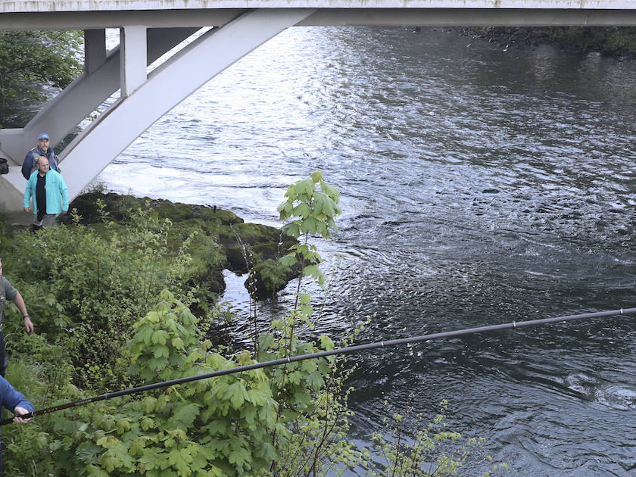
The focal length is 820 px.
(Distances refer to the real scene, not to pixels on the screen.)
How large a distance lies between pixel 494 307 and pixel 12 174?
750 centimetres

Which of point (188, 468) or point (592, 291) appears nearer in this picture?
point (188, 468)

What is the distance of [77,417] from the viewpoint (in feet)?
18.7

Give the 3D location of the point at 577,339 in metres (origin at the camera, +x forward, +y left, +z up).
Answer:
(11.01, -3.45, -1.35)

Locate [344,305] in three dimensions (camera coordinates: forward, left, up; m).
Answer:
(11.70, -0.37, -0.96)

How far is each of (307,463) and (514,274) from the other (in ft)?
25.2

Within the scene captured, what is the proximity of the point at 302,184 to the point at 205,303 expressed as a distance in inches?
207

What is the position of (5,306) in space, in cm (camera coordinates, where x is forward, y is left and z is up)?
(722, 278, -60)

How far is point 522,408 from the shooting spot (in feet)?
30.2

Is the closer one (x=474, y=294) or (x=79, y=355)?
(x=79, y=355)

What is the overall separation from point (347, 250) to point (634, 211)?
242 inches

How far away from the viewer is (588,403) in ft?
30.8

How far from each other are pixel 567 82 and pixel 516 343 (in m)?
19.8

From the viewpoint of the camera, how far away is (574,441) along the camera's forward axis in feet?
28.1

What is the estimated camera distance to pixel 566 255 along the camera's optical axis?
1392 cm

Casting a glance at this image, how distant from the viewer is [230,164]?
18.7 meters

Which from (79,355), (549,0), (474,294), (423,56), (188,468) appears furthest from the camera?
(423,56)

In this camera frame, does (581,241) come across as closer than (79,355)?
No

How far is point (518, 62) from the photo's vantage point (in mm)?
32328

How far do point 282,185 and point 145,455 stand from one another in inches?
492

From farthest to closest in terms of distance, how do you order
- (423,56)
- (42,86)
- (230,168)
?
(423,56), (42,86), (230,168)

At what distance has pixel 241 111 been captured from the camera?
24.2 meters

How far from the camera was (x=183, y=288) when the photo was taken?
10.5m
